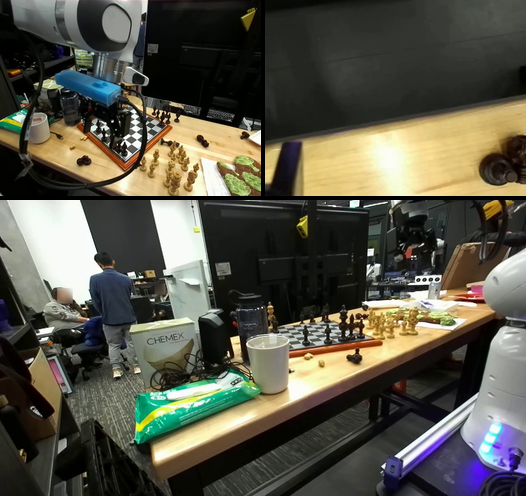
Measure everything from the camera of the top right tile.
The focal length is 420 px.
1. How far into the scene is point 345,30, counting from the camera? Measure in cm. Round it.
141 cm
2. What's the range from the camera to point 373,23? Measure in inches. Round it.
56 in
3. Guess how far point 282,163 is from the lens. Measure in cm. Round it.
13 cm
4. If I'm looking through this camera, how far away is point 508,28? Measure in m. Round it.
1.49 m
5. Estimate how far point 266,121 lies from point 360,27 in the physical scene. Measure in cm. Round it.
45 cm
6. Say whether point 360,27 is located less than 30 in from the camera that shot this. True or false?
false
